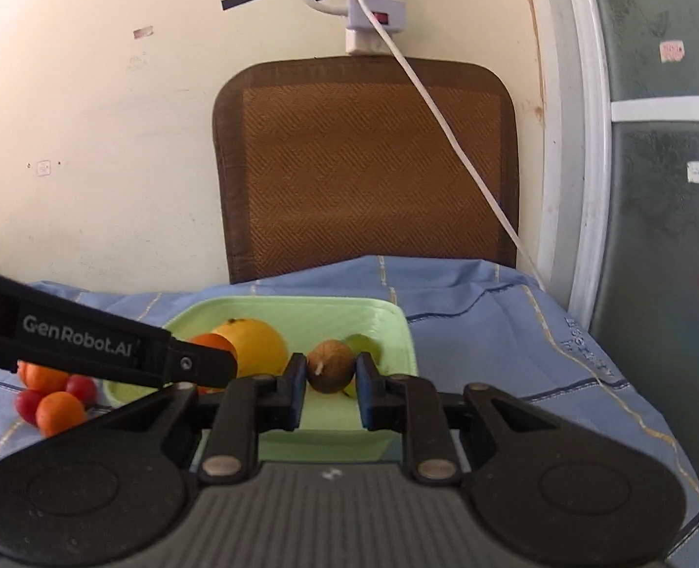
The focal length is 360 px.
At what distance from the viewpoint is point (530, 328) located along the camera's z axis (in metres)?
0.33

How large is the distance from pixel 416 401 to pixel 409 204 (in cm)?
37.7

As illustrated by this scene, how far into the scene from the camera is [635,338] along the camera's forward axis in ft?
1.01

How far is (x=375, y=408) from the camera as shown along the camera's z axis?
0.10 metres

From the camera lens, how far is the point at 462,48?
1.285 ft

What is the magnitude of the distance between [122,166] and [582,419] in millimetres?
580

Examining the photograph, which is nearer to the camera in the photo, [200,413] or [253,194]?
[200,413]

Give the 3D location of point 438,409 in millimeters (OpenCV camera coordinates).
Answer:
(21, 29, 80)

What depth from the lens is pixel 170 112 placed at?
0.40m

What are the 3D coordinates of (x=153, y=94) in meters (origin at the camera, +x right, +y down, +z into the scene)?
(-0.259, -0.253, 0.387)

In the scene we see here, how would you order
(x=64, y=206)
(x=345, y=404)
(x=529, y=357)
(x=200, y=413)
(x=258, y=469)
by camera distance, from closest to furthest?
1. (x=258, y=469)
2. (x=200, y=413)
3. (x=345, y=404)
4. (x=529, y=357)
5. (x=64, y=206)

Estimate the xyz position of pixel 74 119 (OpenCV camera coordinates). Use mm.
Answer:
(-402, -243, 383)

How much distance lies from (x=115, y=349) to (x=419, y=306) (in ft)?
1.11

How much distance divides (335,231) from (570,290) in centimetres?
33.2

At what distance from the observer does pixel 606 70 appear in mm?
283

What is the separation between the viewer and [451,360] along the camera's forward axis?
0.966 feet

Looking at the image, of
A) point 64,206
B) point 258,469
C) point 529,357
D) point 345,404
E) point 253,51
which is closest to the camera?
point 258,469

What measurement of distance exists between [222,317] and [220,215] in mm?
199

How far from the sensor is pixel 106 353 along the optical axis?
0.271 feet

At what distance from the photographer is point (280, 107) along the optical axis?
0.38m

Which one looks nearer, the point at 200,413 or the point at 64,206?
the point at 200,413

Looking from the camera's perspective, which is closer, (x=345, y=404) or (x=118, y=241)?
(x=345, y=404)

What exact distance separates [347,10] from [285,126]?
156mm
